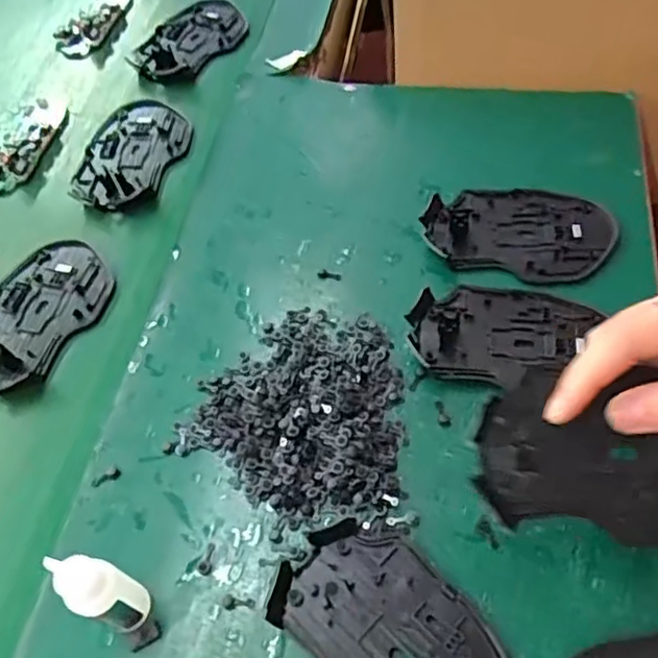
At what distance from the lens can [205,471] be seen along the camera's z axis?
1.110 feet

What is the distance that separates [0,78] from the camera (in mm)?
598

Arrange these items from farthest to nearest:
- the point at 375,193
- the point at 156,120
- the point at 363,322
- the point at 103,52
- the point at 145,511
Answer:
the point at 103,52 > the point at 156,120 > the point at 375,193 > the point at 363,322 > the point at 145,511

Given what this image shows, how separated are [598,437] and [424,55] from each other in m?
0.367

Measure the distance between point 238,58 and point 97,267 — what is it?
230 millimetres

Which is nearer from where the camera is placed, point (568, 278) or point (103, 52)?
point (568, 278)

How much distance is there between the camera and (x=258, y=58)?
545 millimetres

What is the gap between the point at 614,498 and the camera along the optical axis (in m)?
0.271

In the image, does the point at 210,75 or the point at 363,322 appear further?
the point at 210,75

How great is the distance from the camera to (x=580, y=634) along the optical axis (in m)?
0.275

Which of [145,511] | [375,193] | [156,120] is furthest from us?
[156,120]

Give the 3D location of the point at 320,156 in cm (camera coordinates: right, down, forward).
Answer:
(-0.5, -12.1, 47.0)

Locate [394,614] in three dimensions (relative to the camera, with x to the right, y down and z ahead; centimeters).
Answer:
(3.0, 12.7, 28.5)

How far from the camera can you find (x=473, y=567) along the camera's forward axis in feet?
0.975

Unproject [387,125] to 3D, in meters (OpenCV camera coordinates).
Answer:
(0.043, -0.146, 0.477)

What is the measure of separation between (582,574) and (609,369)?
0.332ft

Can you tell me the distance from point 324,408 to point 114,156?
27.8 cm

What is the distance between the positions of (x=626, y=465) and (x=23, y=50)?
0.598 meters

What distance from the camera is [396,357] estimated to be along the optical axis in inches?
14.35

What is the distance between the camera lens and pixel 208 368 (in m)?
0.375

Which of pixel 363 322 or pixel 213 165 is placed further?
pixel 213 165

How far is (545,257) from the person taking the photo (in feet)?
1.286

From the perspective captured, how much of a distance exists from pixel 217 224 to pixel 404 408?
0.186m
